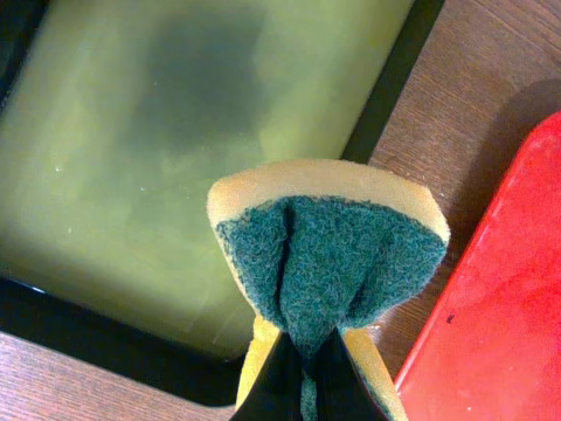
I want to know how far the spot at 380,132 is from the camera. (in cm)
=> Approximately 18.2 cm
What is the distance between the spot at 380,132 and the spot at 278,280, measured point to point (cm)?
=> Approximately 12.2 cm
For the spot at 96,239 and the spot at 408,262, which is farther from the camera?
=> The spot at 96,239
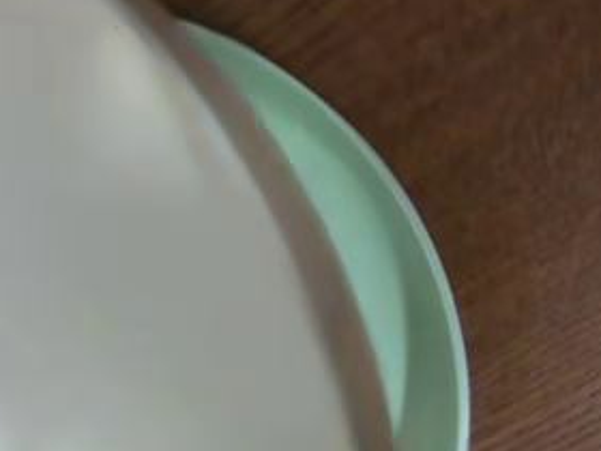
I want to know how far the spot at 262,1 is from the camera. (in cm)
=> Approximately 19.0 cm
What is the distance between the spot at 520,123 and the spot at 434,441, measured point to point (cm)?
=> Approximately 8.4 cm
